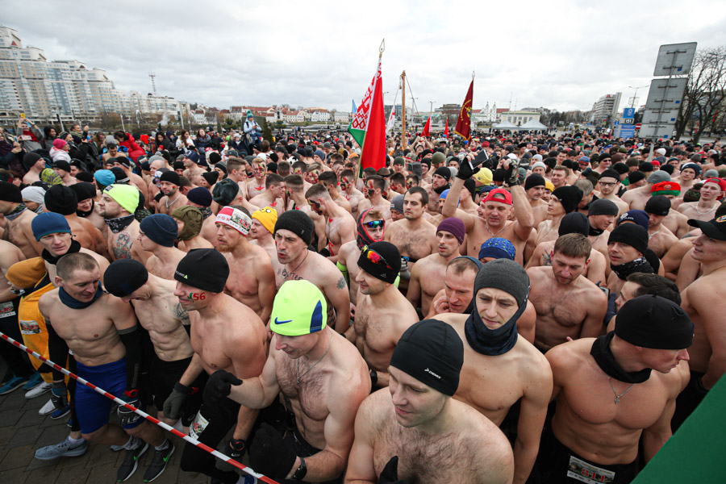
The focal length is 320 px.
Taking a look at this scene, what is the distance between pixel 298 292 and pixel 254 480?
1.97 metres

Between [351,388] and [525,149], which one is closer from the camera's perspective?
[351,388]

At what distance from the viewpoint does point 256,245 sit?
14.9 ft

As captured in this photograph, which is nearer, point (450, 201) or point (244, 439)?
point (244, 439)

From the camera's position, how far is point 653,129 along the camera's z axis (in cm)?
992

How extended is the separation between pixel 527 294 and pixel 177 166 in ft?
33.5

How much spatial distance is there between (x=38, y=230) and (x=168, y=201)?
342 cm

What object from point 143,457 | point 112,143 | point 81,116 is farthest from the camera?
point 81,116

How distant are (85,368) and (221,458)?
205cm

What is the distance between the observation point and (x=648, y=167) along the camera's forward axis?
9.36 m

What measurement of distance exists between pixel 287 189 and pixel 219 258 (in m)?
4.46

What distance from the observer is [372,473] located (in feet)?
6.34

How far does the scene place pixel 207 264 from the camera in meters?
2.83

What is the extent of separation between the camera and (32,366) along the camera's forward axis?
4688 mm

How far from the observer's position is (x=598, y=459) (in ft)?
8.08

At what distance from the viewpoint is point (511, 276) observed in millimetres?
2271

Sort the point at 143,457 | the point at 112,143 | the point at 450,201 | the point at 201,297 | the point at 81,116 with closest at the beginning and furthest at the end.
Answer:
the point at 201,297 → the point at 143,457 → the point at 450,201 → the point at 112,143 → the point at 81,116

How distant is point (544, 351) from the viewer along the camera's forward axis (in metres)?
3.61

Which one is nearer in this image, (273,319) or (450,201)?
(273,319)

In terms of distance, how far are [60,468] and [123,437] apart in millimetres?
595

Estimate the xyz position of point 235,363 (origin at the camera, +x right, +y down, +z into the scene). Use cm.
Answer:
(-115, 109, 288)

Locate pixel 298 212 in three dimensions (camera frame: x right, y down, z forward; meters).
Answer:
(-0.76, -0.35, 3.79)

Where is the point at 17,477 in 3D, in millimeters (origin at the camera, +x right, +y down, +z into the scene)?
(-3533, 2411, 3289)
